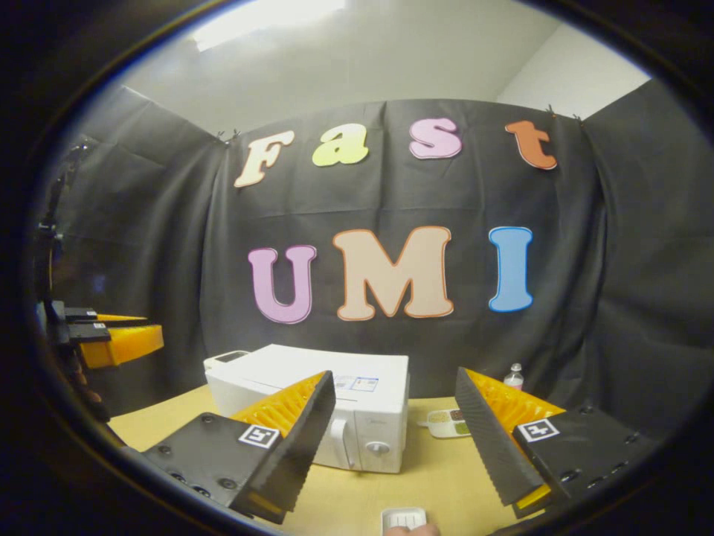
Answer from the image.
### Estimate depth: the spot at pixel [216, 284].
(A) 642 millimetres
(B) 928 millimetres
(B)

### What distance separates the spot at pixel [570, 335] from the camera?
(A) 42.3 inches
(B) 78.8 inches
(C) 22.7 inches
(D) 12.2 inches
(C)

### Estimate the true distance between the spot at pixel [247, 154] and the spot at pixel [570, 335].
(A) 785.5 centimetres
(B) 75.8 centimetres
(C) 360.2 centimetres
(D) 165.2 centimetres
(D)

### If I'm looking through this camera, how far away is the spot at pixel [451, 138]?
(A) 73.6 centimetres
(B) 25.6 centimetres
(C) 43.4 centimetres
(A)

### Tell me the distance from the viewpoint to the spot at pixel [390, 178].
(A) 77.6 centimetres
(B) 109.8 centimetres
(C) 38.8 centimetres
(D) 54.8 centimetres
(A)

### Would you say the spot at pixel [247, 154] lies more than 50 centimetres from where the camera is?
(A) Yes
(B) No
(A)

